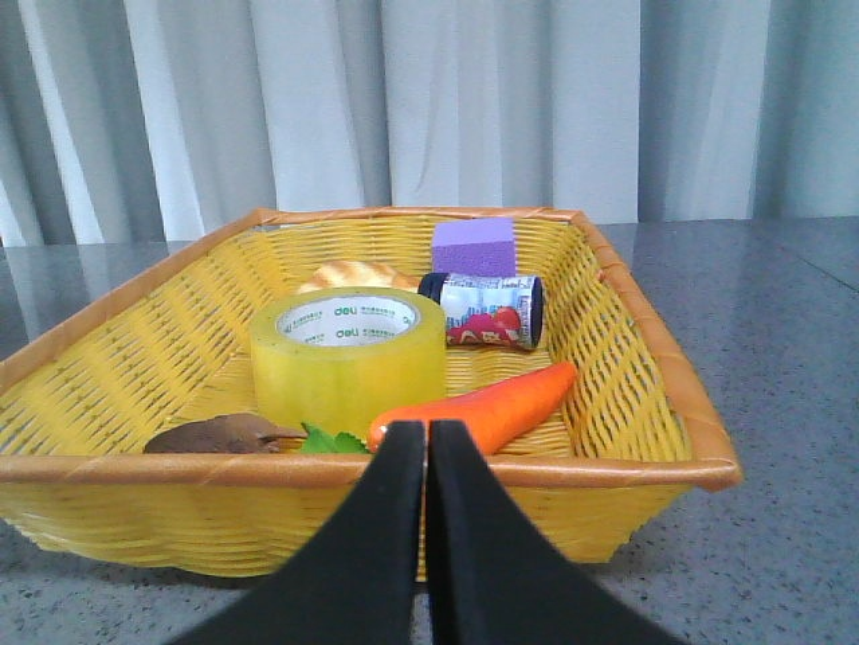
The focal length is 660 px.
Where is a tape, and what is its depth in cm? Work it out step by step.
Pixel: (344, 355)
Endpoints: (253, 362), (444, 362)
Span in pixels = 444 - 253 = 191 px
Real span ≈ 10.2 cm
Distance = focal length * real span / span in pixels = 660 * 10.2 / 191 = 35.2 cm
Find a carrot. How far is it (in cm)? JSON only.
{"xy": [512, 406], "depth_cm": 31.5}
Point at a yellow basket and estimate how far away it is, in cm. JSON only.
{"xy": [150, 359], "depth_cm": 36.5}
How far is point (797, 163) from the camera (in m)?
0.724
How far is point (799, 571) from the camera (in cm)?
25.7
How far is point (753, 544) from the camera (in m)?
0.272
